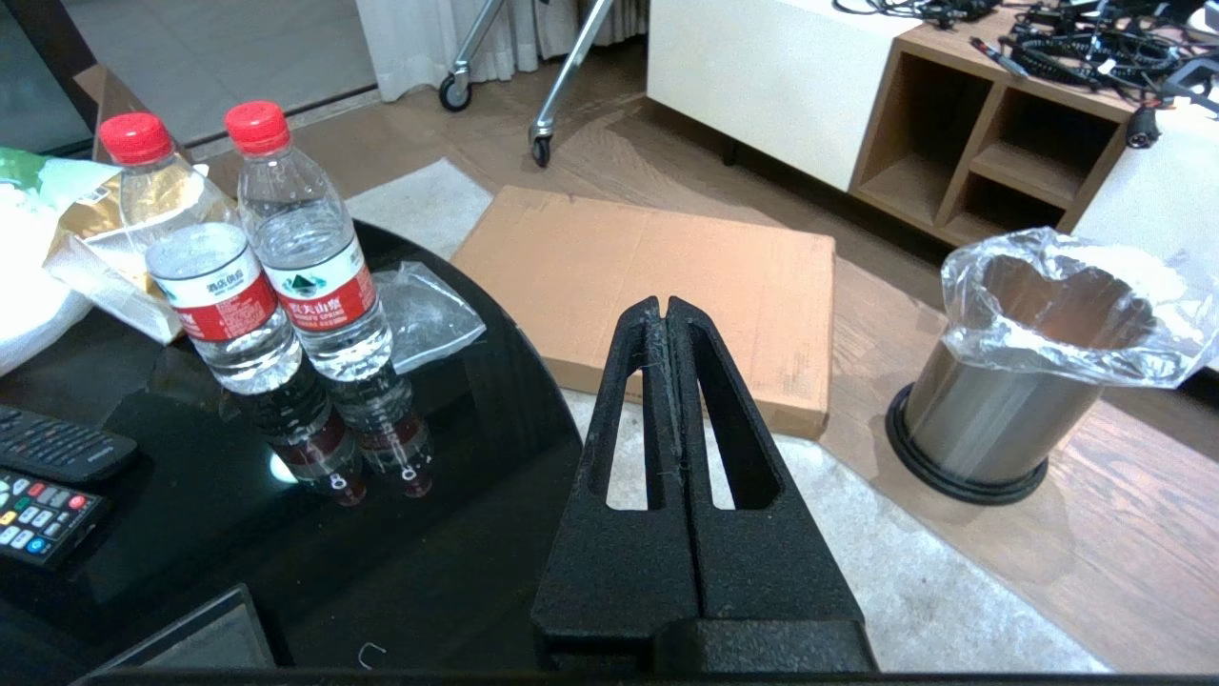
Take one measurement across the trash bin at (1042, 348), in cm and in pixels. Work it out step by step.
Real size ≈ 24.7 cm
Edges: (967, 247), (1087, 409)
Apparent size = √((1087 - 967)² + (409 - 247)²) = 202 px
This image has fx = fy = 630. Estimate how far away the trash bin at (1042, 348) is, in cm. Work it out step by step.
Depth = focal length · real size / apparent size = 630 · 24.7 / 202 = 77.0 cm
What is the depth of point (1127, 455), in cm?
96.5
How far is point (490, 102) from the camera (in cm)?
187.7
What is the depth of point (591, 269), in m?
1.18
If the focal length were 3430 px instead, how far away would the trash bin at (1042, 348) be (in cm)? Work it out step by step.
Depth = focal length · real size / apparent size = 3430 · 24.7 / 202 = 419.4 cm
